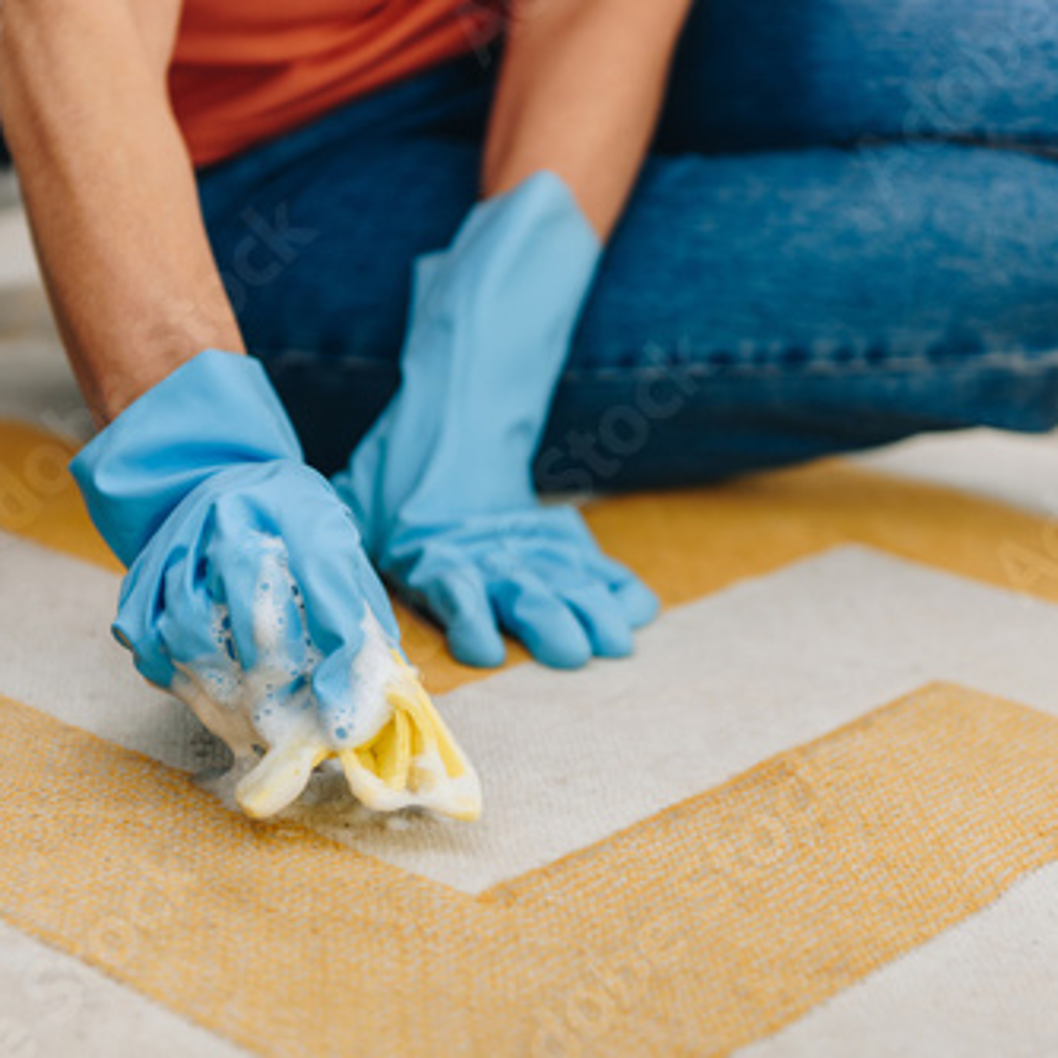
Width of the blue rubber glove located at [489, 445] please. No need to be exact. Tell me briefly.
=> roughly 0.1 m
